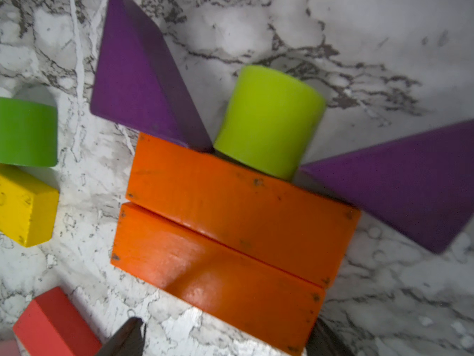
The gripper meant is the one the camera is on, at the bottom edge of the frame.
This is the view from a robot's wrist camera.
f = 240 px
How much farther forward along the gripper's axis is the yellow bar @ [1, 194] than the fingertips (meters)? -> 0.049m
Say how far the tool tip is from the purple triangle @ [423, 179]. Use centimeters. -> 8.2cm
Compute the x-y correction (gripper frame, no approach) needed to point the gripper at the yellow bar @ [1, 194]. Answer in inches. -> Left by 4.7in / up by 1.4in
